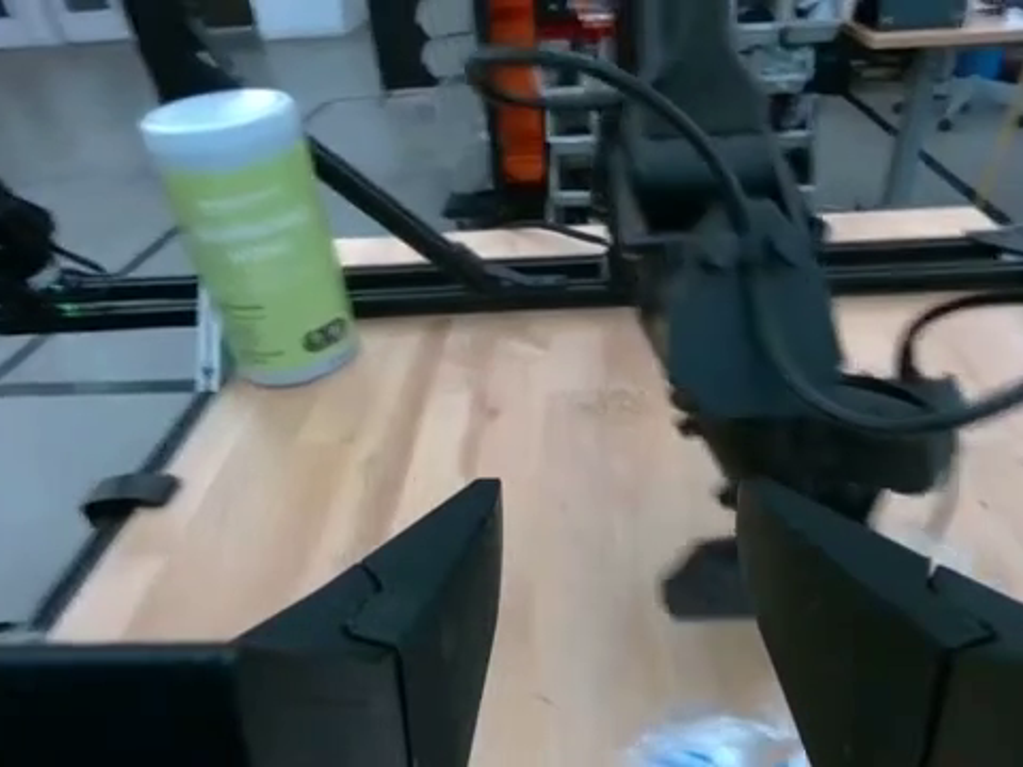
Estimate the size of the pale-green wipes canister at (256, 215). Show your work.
Actual size ~ 22.2 cm
Endpoints: (209, 94), (319, 376)
Size in the image = sqrt((319 - 209)**2 + (376 - 94)**2) = 303 px
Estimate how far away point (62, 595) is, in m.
0.408
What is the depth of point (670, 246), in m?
0.267
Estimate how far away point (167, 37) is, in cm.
50.5
